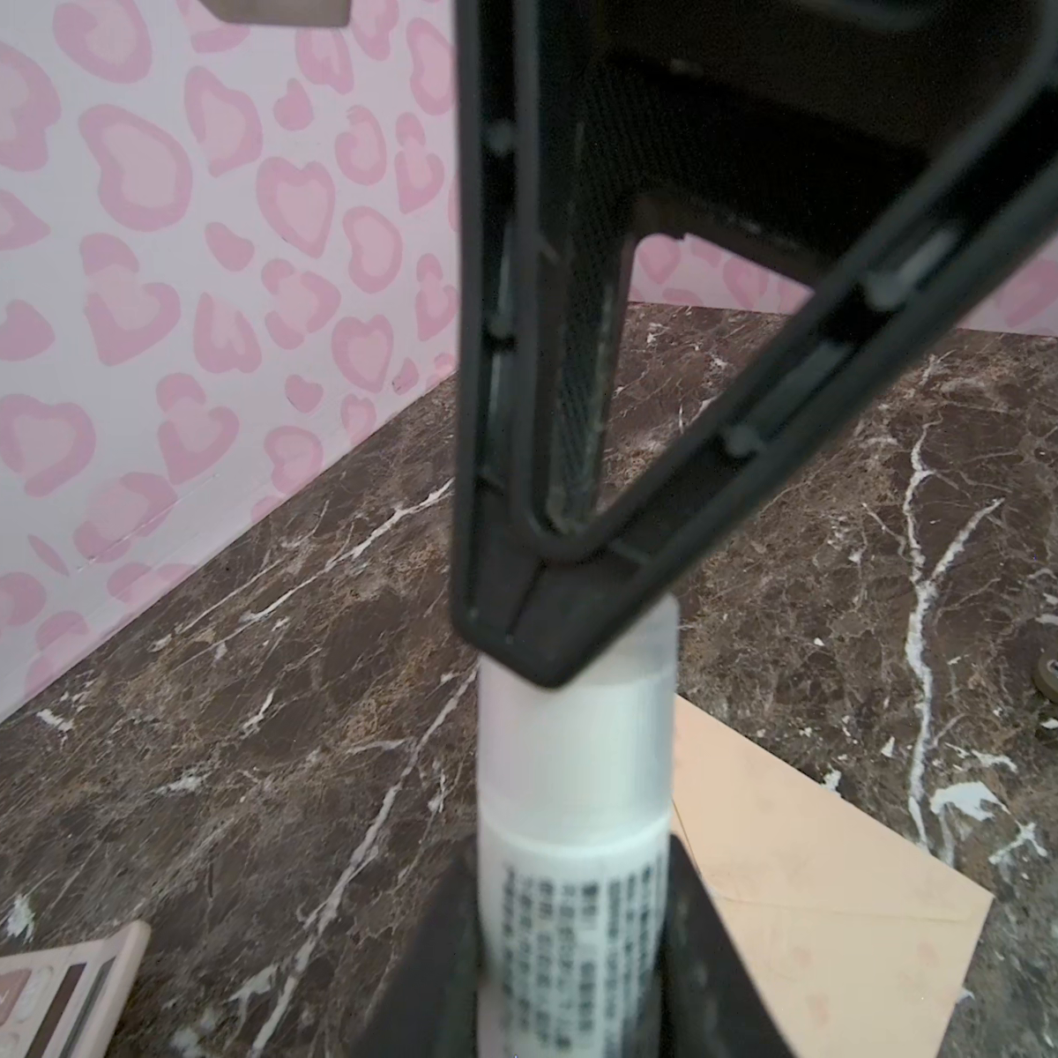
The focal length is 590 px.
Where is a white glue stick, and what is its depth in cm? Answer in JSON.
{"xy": [592, 953], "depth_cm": 7.0}
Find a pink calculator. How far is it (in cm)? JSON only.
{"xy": [34, 1004], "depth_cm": 24.2}
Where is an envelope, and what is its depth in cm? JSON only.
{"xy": [851, 916], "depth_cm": 22.6}
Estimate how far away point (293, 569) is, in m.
0.454
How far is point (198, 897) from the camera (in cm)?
28.6
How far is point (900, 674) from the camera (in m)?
0.296
